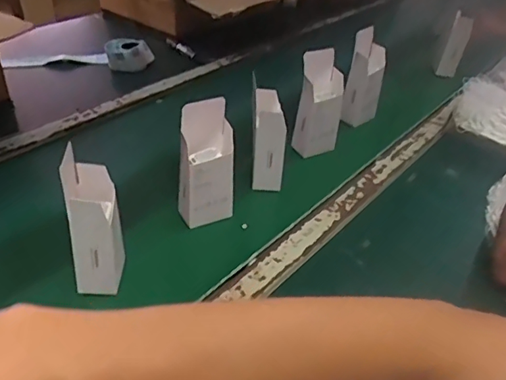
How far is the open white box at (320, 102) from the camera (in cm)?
79.8
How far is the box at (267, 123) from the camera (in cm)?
71.8
